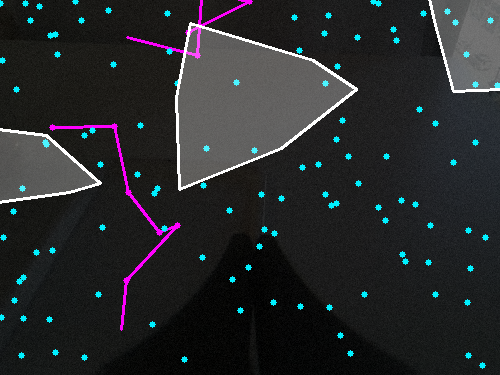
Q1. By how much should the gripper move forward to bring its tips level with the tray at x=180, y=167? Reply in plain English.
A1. Still 28.8 centimeters.

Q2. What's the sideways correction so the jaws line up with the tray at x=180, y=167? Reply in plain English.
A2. 7.1 centimeters left to line up with the tray at x=180, y=167.

